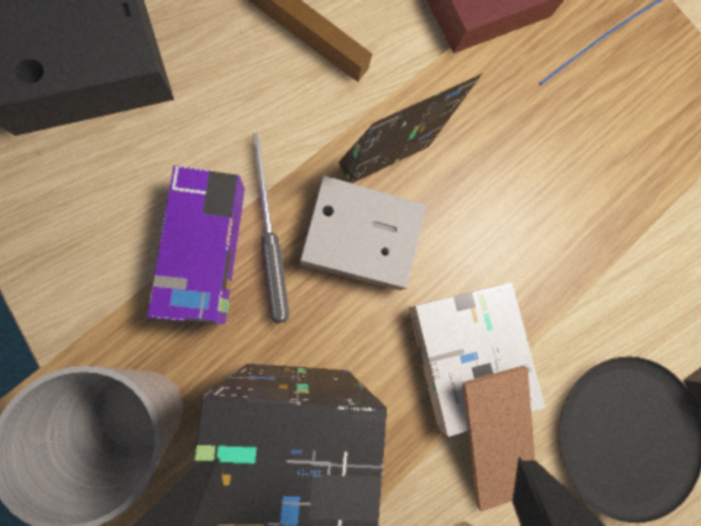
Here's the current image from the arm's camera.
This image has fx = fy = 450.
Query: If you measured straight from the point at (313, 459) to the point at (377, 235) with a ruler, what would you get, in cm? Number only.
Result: 19.2
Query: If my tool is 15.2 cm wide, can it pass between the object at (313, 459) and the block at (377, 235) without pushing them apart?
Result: Nope.
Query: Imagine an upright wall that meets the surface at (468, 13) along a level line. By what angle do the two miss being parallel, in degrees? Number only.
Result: 89
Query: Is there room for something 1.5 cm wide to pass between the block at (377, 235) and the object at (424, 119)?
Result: Nope.
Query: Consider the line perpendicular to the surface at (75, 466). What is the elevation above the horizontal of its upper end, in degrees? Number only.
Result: 7
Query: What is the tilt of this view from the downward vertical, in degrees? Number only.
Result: 10
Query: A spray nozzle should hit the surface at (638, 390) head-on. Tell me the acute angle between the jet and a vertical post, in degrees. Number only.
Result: 0
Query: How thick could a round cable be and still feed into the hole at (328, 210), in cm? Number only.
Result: 0.9
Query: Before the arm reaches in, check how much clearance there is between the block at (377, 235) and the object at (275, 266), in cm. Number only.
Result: 1.4
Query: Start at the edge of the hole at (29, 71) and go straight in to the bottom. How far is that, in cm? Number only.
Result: 2.1
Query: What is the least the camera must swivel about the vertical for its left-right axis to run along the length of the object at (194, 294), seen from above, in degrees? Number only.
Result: 84
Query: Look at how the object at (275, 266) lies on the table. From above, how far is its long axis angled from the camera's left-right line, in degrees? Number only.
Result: 81
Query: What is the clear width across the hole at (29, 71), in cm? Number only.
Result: 1.8
